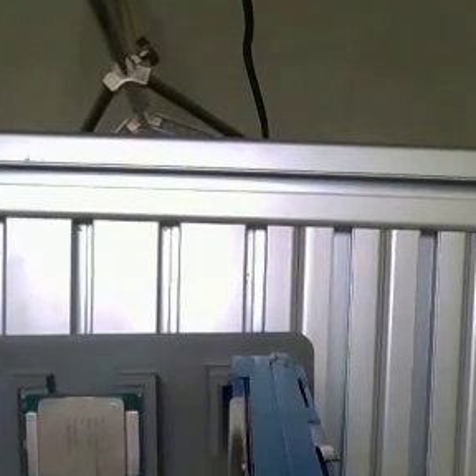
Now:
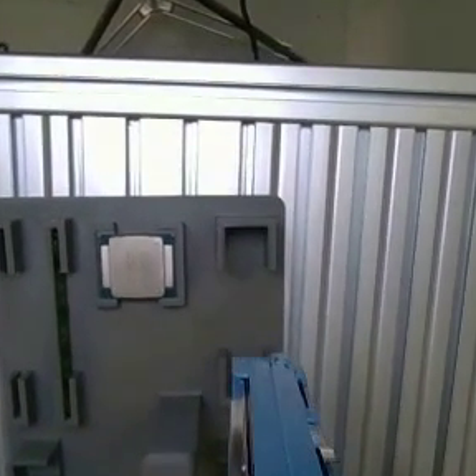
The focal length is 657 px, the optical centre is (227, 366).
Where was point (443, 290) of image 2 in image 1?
out of view
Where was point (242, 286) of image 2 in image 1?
hidden
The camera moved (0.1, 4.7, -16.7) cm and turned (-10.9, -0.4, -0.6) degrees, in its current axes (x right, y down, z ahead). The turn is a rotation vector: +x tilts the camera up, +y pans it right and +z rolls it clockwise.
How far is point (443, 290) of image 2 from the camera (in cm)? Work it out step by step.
In image 1: out of view, so can't triangulate
Depth ~ 48.6 cm
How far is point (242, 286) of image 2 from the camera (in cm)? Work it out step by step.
In image 1: hidden, so can't triangulate
Depth ~ 46.5 cm
